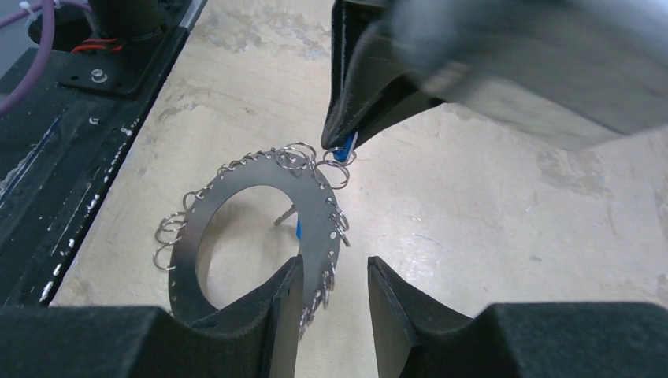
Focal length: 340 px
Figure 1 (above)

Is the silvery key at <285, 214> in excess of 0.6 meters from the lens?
no
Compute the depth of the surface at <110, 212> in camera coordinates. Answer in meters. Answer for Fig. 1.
0.267
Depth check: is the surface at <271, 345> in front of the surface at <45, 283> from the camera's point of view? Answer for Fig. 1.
yes
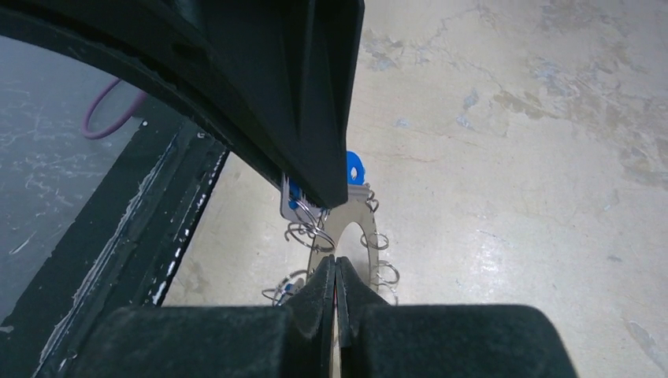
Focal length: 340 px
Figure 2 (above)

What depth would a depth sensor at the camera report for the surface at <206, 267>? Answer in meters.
0.295
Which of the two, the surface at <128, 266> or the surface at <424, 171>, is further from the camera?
surface at <424, 171>
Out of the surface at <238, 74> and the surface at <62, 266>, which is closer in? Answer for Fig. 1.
surface at <62, 266>
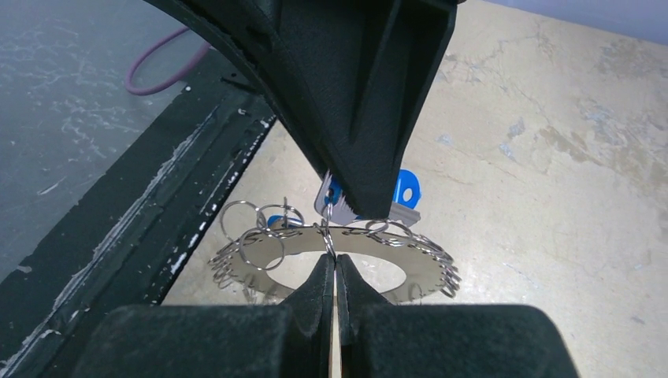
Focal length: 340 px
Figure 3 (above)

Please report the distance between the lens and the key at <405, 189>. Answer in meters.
0.148
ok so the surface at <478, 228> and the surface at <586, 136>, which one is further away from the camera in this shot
surface at <586, 136>
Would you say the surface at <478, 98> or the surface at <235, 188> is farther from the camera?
surface at <478, 98>
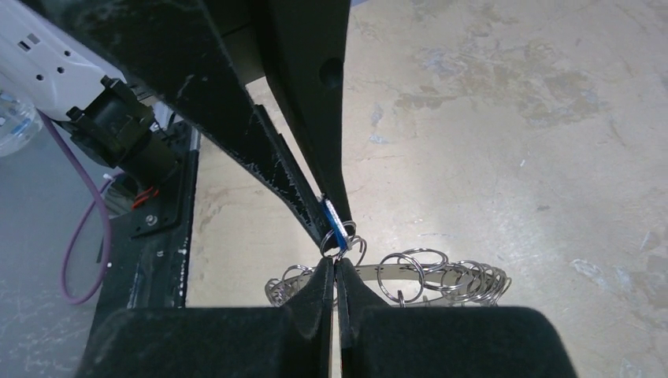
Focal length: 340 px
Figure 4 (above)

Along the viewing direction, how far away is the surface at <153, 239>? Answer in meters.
0.424
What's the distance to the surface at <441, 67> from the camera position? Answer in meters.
0.447
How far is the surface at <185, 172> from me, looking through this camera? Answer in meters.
0.474
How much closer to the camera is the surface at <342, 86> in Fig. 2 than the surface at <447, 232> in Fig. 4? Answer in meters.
0.196
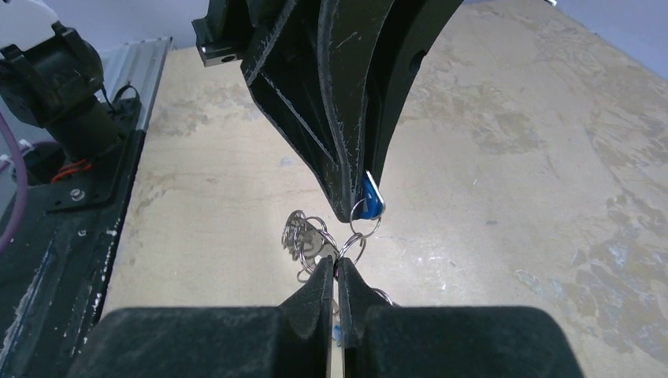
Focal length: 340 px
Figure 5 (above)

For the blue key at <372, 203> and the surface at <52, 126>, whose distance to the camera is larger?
surface at <52, 126>
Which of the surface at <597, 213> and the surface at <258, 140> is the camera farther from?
surface at <258, 140>
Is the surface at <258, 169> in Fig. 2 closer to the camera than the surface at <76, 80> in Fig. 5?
yes
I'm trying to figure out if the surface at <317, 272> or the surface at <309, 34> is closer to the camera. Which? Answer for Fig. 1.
surface at <317, 272>
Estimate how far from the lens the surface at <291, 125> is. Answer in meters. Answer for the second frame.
0.113
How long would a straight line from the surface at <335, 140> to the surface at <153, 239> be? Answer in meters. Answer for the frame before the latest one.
0.397
